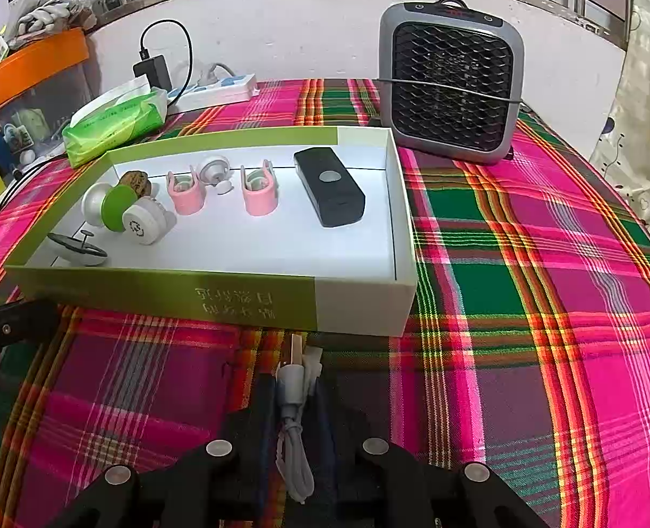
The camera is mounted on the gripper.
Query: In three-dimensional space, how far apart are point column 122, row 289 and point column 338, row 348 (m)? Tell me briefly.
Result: They're about 0.10m apart.
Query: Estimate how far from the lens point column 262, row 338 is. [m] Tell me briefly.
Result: It's roughly 0.14m from the lens.
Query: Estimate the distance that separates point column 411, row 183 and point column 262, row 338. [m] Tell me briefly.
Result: Roughly 0.16m in a straight line.
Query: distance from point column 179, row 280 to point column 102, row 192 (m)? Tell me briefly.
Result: That's roughly 0.14m.
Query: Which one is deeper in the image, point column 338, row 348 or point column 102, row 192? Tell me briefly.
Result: point column 102, row 192
